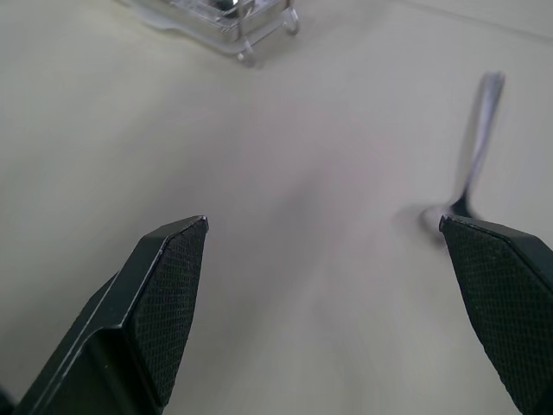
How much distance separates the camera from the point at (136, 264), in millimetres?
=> 68 millimetres
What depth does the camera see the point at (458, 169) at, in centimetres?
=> 21.0 centimetres
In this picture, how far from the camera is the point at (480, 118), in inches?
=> 9.2 inches
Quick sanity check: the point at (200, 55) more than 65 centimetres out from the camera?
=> nope
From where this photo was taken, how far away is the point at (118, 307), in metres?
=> 0.059 metres
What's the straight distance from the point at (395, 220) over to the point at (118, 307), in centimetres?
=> 16.2 centimetres
